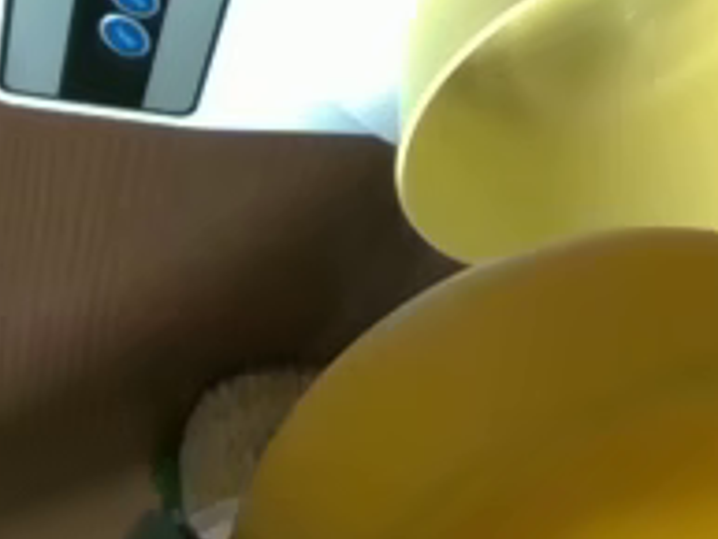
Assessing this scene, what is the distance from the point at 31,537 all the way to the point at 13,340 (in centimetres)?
18.7

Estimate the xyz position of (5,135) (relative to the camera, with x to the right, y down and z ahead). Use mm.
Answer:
(-107, -41, 357)

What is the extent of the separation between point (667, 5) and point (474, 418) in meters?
0.248

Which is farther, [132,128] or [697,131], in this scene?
[132,128]

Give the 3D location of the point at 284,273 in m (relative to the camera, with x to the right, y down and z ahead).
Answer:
(-0.029, 0.001, 0.453)

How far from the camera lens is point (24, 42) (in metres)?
0.308

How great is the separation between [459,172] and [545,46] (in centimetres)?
4.1

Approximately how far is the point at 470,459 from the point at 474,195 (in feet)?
0.778

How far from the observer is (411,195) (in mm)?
285

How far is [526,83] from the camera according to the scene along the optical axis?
0.324 m

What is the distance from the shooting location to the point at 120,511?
0.600 meters

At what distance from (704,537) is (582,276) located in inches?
1.40

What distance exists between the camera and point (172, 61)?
319 mm

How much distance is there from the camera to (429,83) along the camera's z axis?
25.4 centimetres

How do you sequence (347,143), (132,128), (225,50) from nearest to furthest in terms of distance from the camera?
(225,50) < (132,128) < (347,143)

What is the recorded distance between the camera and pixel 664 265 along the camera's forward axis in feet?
0.293

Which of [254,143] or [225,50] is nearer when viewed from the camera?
[225,50]

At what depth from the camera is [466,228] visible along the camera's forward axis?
309 mm

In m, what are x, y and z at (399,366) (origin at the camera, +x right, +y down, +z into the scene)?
(0.003, 0.007, 0.089)

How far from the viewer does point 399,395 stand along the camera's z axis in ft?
0.283

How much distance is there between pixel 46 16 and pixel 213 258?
15.0 centimetres

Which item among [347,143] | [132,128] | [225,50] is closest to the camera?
[225,50]
